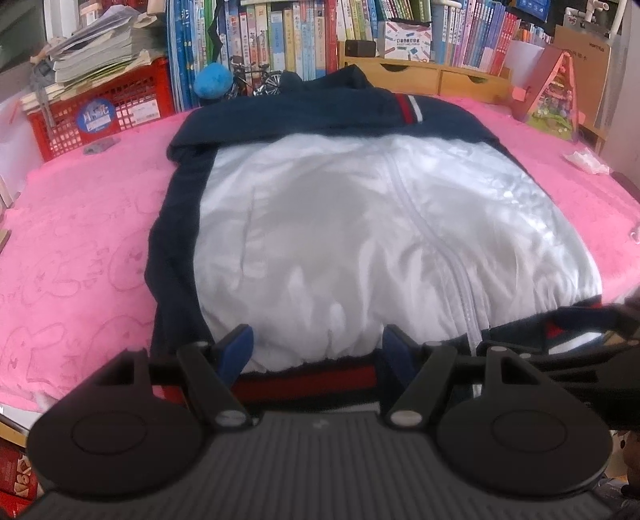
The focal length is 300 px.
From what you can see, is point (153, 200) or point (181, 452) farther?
point (153, 200)

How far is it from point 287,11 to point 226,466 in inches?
27.76

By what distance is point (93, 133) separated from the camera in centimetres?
47.5

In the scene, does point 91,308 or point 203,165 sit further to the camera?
point 203,165

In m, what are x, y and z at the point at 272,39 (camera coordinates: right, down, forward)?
(-0.101, -0.467, 0.506)

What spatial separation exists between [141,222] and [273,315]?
198 mm

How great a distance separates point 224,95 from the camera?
51.7 centimetres

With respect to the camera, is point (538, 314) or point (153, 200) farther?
point (153, 200)

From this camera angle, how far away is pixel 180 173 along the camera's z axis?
30.7 centimetres

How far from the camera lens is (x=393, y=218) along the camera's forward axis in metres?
0.231

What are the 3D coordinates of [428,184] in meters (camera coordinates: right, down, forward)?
(0.113, -0.078, 0.290)

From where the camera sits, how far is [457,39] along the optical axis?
1.735 ft

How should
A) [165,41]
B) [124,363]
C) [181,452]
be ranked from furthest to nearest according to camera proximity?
[165,41]
[124,363]
[181,452]

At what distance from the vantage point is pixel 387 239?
20.5cm

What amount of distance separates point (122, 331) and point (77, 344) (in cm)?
4.6

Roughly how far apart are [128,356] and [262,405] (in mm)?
86

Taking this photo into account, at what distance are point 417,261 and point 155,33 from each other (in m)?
0.652

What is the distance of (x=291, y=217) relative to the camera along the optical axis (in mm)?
232

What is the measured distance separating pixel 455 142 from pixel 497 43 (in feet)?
1.775

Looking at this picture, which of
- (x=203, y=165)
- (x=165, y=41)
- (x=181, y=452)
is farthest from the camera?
(x=165, y=41)

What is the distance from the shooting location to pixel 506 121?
53.8 cm

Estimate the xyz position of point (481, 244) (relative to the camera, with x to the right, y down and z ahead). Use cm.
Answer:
(13.1, -1.2, 21.7)

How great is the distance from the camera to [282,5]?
455 millimetres
